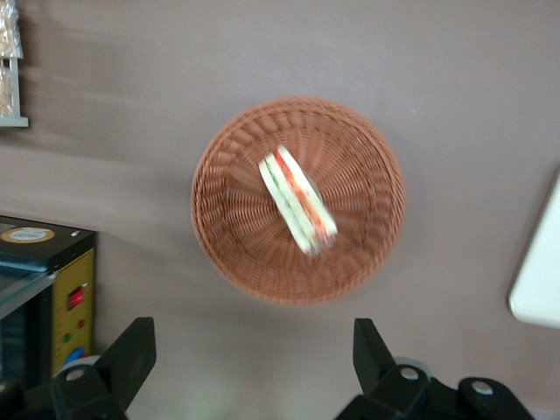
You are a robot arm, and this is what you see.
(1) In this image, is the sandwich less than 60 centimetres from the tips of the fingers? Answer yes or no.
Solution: Yes.
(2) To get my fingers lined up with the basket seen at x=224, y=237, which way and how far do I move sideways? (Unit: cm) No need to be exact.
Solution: 7 centimetres left.
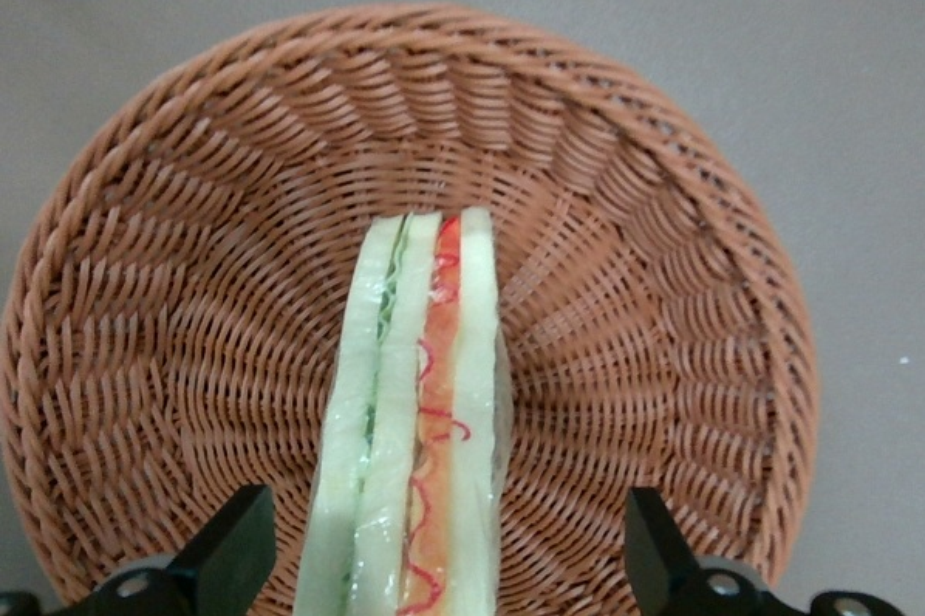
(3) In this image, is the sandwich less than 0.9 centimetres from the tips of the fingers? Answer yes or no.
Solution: No.
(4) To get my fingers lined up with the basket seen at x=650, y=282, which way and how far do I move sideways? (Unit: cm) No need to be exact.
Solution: 7 centimetres right.
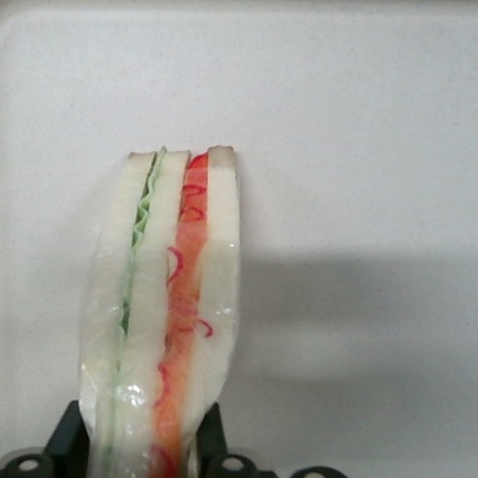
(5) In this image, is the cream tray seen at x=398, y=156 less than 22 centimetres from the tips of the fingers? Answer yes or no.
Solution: Yes.
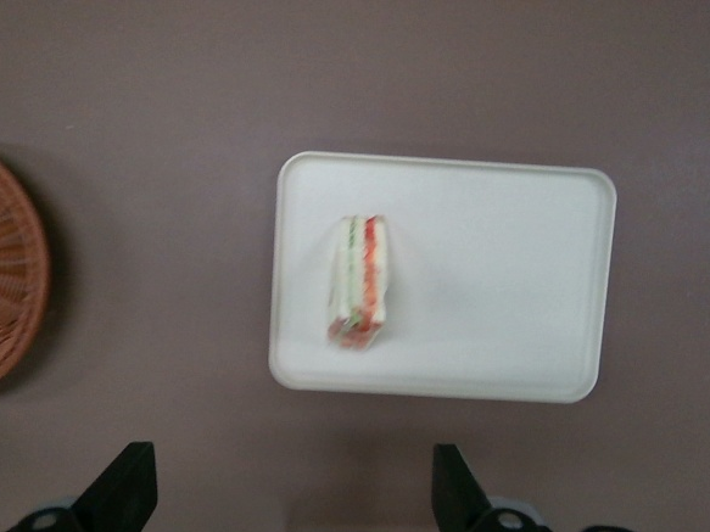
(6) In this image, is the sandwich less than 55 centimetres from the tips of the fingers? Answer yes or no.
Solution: Yes.
